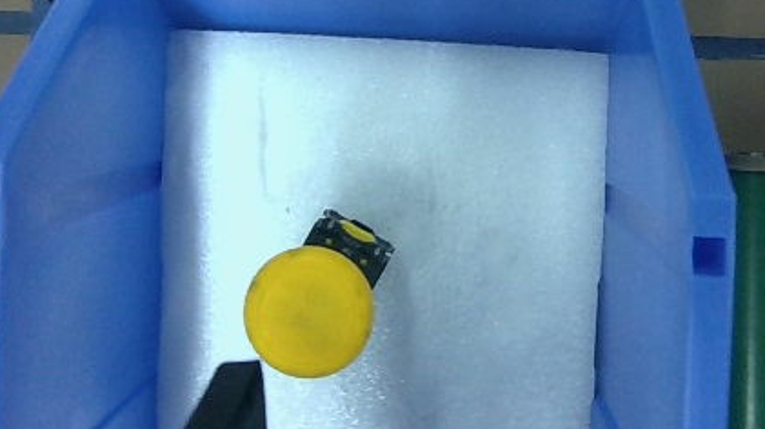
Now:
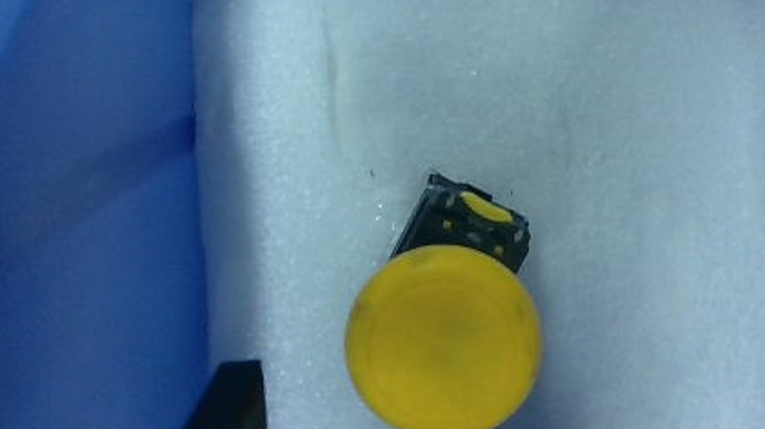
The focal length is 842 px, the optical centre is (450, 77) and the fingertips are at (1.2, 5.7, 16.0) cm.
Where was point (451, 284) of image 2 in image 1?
[314, 270]
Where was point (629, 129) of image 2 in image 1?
[478, 187]
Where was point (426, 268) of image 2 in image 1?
[299, 259]
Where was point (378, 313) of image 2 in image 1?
[266, 288]
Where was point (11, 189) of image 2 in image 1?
[35, 188]
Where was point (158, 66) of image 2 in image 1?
[139, 122]
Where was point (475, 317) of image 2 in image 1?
[328, 293]
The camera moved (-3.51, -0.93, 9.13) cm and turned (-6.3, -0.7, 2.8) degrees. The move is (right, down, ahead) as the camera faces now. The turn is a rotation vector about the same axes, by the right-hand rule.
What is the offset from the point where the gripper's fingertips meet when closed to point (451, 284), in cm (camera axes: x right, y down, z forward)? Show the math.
Match in image 1: (314, 270)
Lens distortion: small
With the camera's turn undone = (314, 270) rotated by (6.3, 0.7, -2.8) degrees = (334, 180)
Parallax in x = 334 - 451 = -117 px
Pixels from centre = 334 - 450 = -116 px
Depth = (focal length * move right - pixels from centre * move ahead) / parallax = (842 * (-3.51) - (-116) * 9.13) / (-117) = (-2955.42 - (-1059.08)) / (-117) = -1896.34 / (-117) = 16.2 cm
Right of the camera = (x - centre x) * depth / focal length = (451 - 450) * 16.2 / 842 = 0.0 cm
Down from the camera = (y - centre y) * depth / focal length = (284 - 77) * 16.2 / 842 = 4.0 cm
Offset = (right, down, depth) - fingertips = (0.0, 4.0, 16.2) - (1.2, 5.7, 16.0) = (-1.2, -1.7, 0.2) cm
Would closing now pinch that exact spot? maybe
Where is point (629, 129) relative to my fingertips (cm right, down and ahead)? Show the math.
Match in image 1: (478, 187)
Lens distortion: small
With the camera's turn undone = (478, 187) rotated by (6.3, 0.7, -2.8) degrees = (491, 92)
Parallax in x = 491 - 629 = -138 px
Pixels from centre = 491 - 450 = 41 px
Depth = (focal length * move right - pixels from centre * move ahead) / parallax = (842 * (-3.51) - 41 * 9.13) / (-138) = (-2955.42 - 374.33) / (-138) = -3329.75 / (-138) = 24.1 cm
Right of the camera = (x - centre x) * depth / focal length = (629 - 450) * 24.1 / 842 = 5.1 cm
Down from the camera = (y - centre y) * depth / focal length = (129 - 77) * 24.1 / 842 = 1.5 cm
Offset = (right, down, depth) - fingertips = (5.1, 1.5, 24.1) - (1.2, 5.7, 16.0) = (3.9, -4.2, 8.1) cm
Would closing now pinch that exact spot? no
